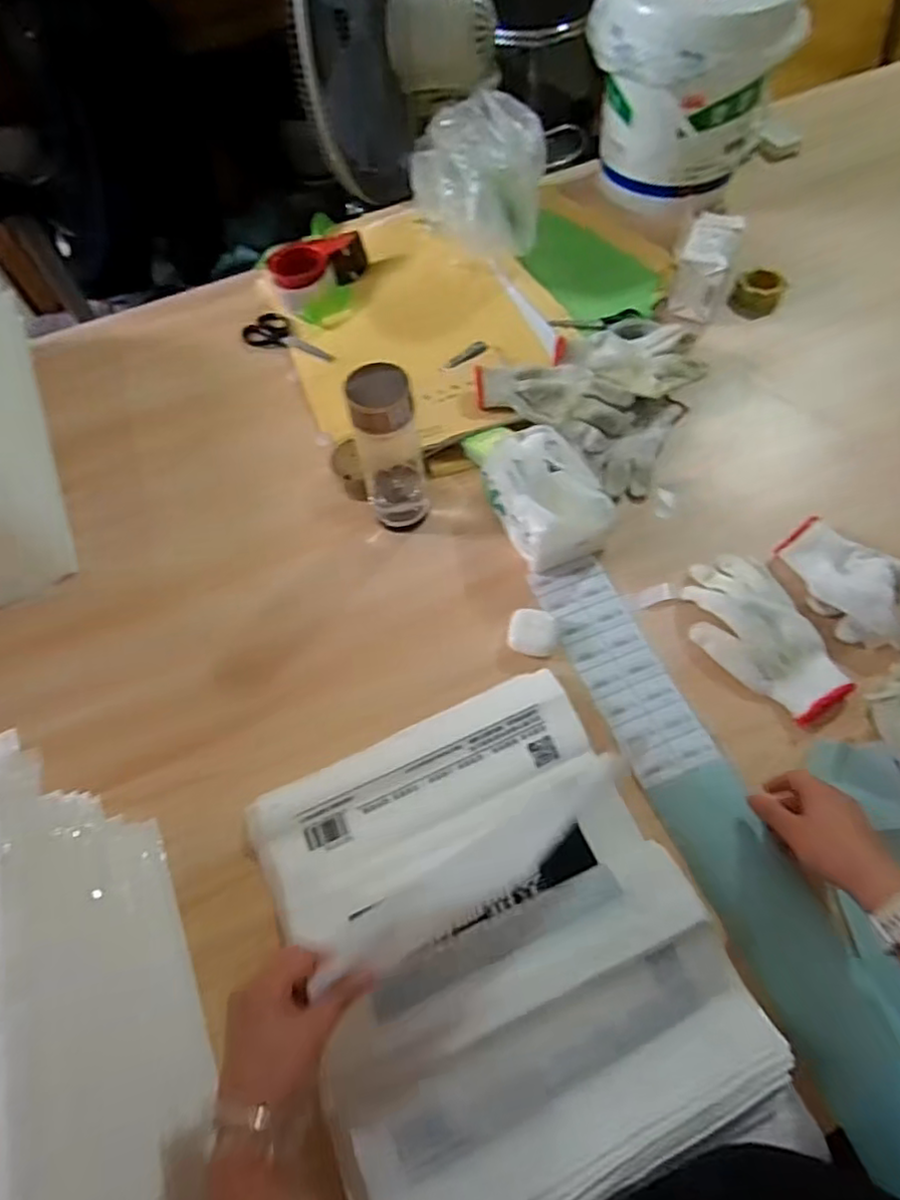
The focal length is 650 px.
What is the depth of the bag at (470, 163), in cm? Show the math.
Edges: (488, 89), (489, 259)
Physical span ~ 23.8 cm
Apparent span = sqrt((489 - 488)**2 + (259 - 89)**2) = 170 px
Distance from the camera = focal length * physical span / apparent span = 650 * 23.8 / 170 = 91.0 cm
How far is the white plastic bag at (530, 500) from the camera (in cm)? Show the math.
Edges: (502, 430), (570, 566)
Physical span ~ 17.2 cm
Apparent span = sqrt((570 - 502)**2 + (566 - 430)**2) = 152 px
Distance from the camera = focal length * physical span / apparent span = 650 * 17.2 / 152 = 73.6 cm
